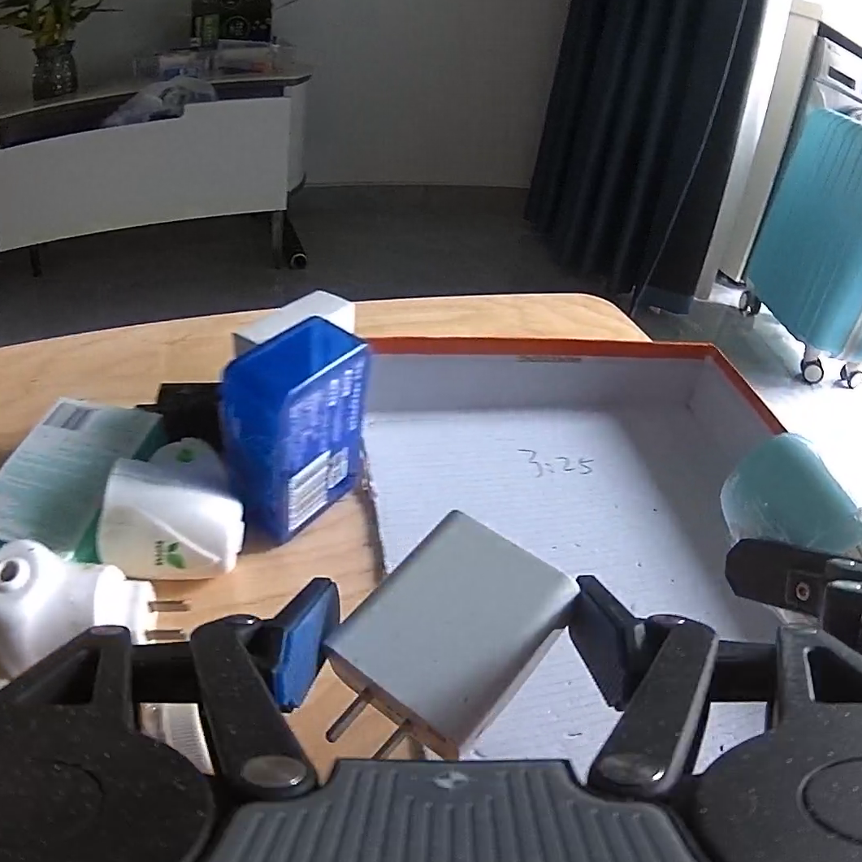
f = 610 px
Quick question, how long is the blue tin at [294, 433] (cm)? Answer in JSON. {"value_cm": 10.8}
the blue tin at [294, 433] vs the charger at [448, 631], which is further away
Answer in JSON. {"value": "blue tin"}
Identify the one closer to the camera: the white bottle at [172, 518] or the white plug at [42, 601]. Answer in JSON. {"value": "white plug"}
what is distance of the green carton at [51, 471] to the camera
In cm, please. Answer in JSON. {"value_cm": 22.8}
